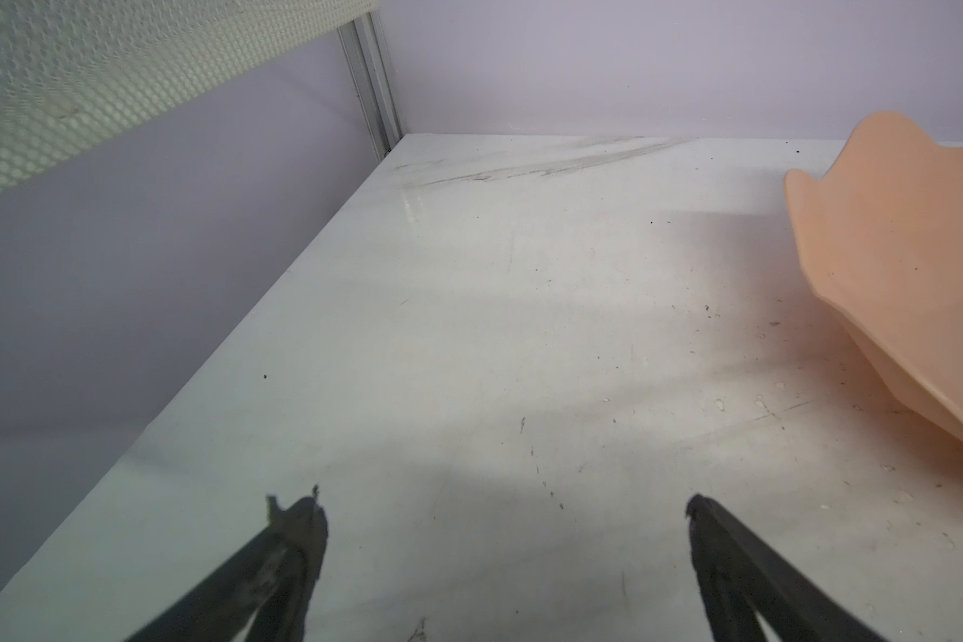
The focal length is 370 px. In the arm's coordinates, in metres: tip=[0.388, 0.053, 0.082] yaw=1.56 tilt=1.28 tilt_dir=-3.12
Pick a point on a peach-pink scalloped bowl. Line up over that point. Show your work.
Peach-pink scalloped bowl: pixel (916, 221)
Where the gripper would land: (523, 588)
Offset right in the image ~ 0.237 m
Offset up in the image ~ 0.152 m
Image right, in the arm's axes = (cos(yaw), sin(yaw)) = (cos(1.56), sin(1.56)) = (0.011, 1.000)
Image up, in the arm's axes = (-sin(yaw), cos(yaw)) = (-1.000, 0.011)
Move = offset right * image right + offset up * image up = 0.237 * (0.011, 1.000) + 0.152 * (-1.000, 0.011) = (-0.149, 0.239) m
New position = tip + move = (0.388, 0.053) + (-0.149, 0.239) = (0.239, 0.292) m
Distance to move = sqrt((-0.149)**2 + 0.239**2) = 0.282 m
Lined up before the move (within 0.02 m)? 0.282 >= 0.02, so no
